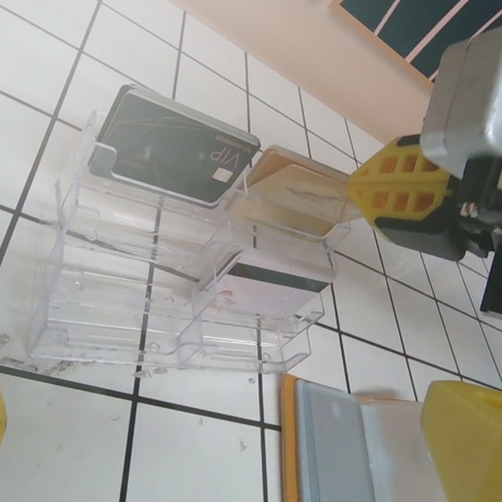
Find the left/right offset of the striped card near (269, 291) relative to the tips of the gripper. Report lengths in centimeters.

4.1 cm to the right.

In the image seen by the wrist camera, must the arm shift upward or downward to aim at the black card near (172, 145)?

Up.

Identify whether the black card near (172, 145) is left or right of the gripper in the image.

Left.

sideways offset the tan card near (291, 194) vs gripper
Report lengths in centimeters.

5.3 cm to the right.

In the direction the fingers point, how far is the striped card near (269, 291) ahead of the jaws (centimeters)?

~18.5 cm.

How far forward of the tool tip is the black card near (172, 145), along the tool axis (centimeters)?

~16.7 cm.

